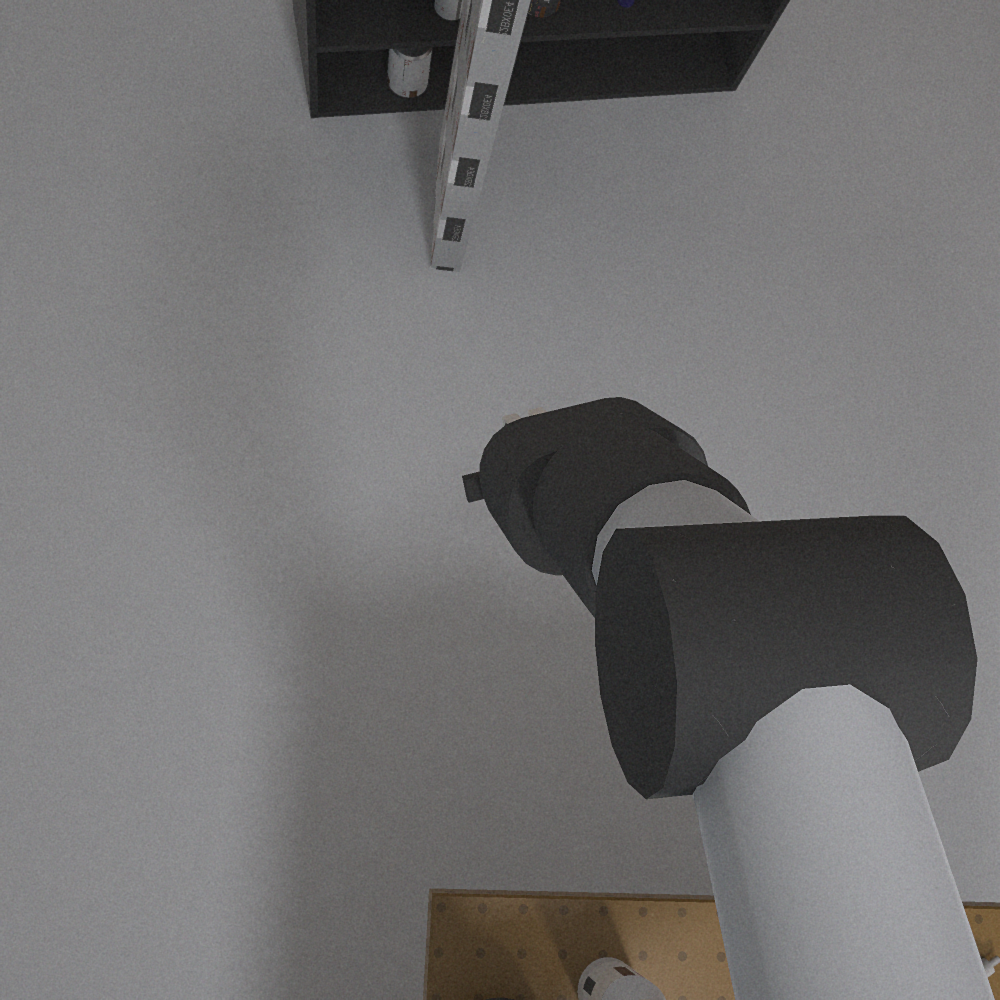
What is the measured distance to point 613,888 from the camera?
155.8 cm

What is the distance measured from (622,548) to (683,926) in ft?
1.98

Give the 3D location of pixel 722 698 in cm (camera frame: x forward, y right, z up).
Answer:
(22.9, 5.1, -4.5)

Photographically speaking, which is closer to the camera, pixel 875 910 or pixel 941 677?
pixel 875 910

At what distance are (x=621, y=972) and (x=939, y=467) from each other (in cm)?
139.3

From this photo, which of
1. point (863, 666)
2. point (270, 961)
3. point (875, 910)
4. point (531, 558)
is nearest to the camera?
point (875, 910)

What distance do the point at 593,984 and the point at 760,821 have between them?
22.16 inches

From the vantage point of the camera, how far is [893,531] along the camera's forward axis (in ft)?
0.84

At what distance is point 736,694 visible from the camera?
0.751ft

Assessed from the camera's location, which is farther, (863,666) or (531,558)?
(531,558)

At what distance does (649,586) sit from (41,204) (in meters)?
1.73

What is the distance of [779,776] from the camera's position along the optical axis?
0.22 meters

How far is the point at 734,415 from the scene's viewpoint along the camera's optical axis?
70.44 inches

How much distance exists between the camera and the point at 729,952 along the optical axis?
22.6 cm

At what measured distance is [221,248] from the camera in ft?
5.62

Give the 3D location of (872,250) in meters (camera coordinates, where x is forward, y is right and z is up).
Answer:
(1.920, 0.716, 0.479)

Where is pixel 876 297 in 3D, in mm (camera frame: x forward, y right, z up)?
(1896, 714, 384)

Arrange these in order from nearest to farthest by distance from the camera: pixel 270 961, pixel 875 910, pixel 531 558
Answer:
pixel 875 910
pixel 531 558
pixel 270 961

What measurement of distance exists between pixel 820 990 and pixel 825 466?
1.68 meters

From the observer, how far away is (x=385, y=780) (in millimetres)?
1544

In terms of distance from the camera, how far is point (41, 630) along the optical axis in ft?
4.98

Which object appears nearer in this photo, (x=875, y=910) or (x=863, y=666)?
(x=875, y=910)

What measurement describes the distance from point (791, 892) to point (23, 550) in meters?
1.55
